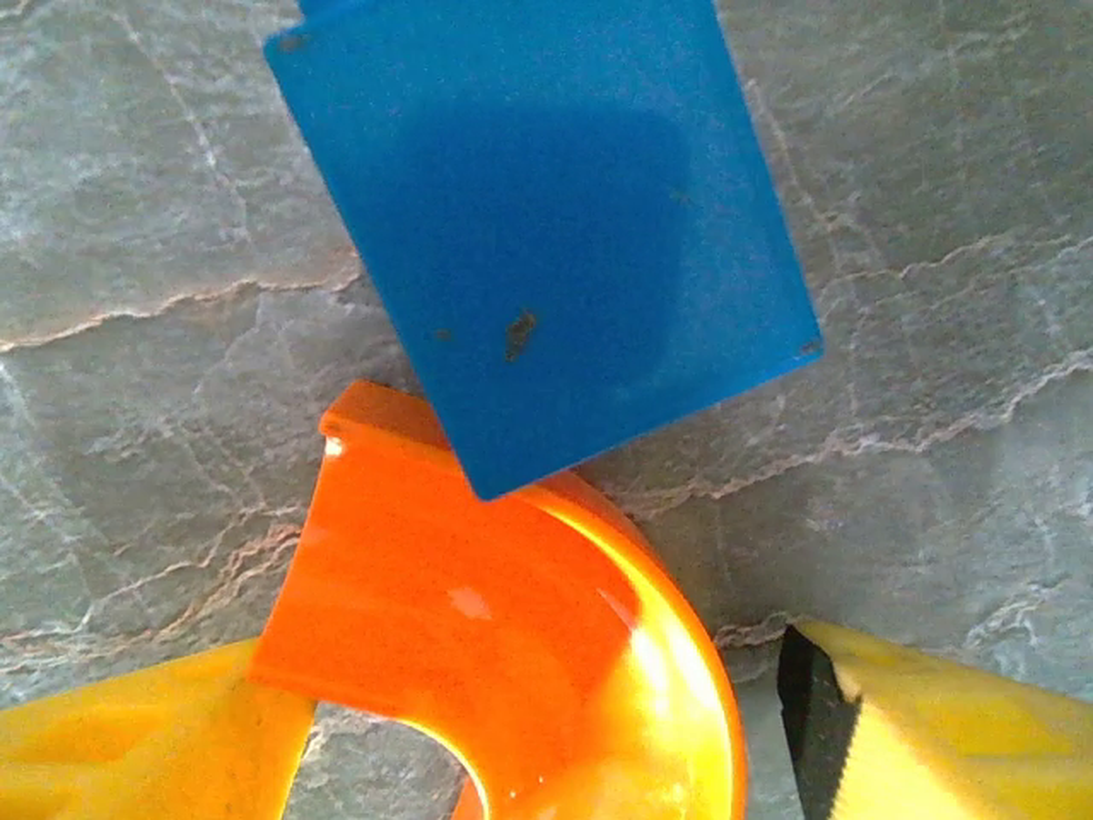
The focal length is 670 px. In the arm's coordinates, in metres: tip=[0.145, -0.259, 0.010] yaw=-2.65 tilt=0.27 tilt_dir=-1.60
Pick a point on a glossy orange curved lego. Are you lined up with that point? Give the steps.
Glossy orange curved lego: at (494, 651)
Spot straight below the gripper: (546, 660)
Gap right in the image ≈ -0.007 m
Gap up in the image ≈ 0.010 m
Image right, in the arm's axes = (cos(yaw), sin(yaw)) = (cos(-2.65), sin(-2.65)) = (-0.882, -0.472)
Image up, in the arm's axes = (-sin(yaw), cos(yaw)) = (0.472, -0.882)
Move = gap right · image right + gap up · image up = -0.007 · (-0.882, -0.472) + 0.010 · (0.472, -0.882) = (0.011, -0.006) m
Target = tip + move = (0.145, -0.259) + (0.011, -0.006) = (0.156, -0.265) m
Length of the move = √(0.011² + (-0.006)²) = 0.013 m
Lined up (within 0.02 m)? 0.013 < 0.02, so yes
